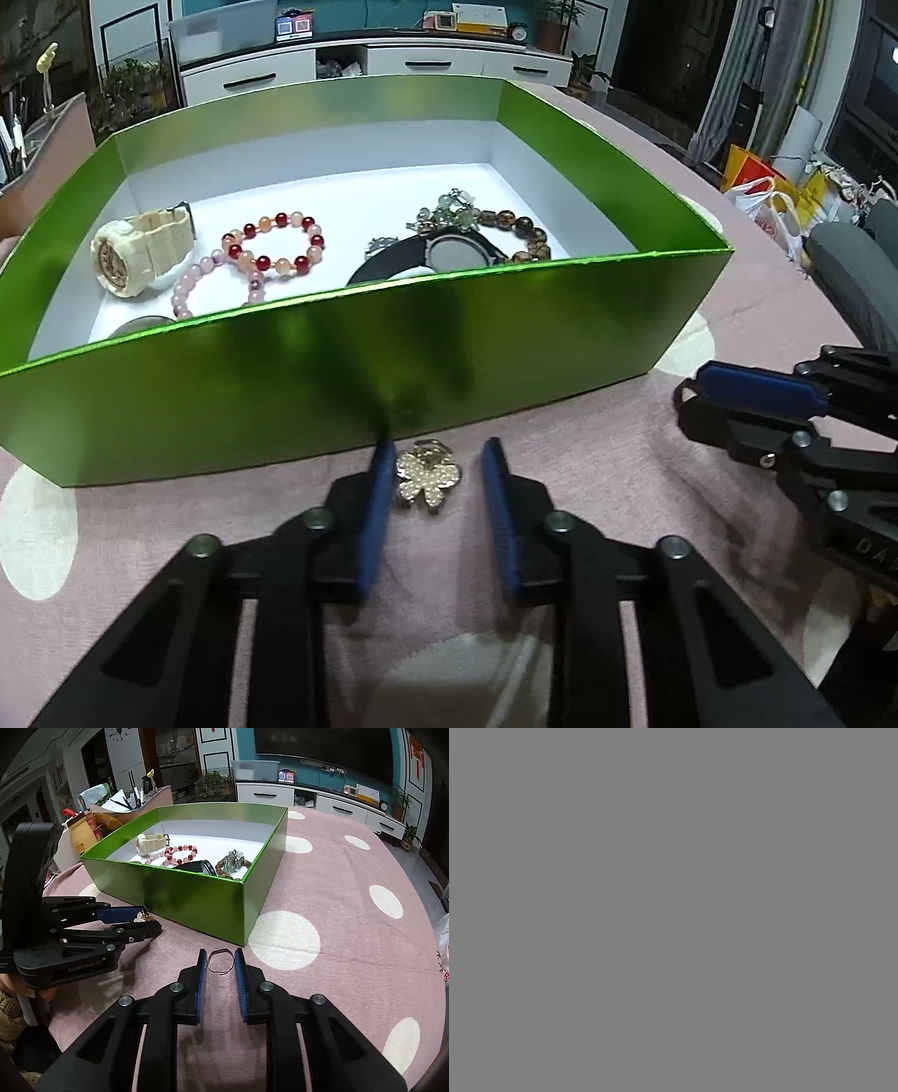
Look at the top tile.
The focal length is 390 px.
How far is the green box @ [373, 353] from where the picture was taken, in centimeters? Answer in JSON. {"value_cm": 8.8}
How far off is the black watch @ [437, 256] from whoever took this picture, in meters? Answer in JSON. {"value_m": 0.168}
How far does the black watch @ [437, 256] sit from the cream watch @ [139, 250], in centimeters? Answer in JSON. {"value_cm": 14.8}
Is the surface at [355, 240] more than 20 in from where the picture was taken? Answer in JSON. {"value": false}
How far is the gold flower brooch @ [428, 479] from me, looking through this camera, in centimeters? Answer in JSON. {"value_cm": 11.4}
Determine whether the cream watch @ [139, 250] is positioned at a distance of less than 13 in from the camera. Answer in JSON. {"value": true}
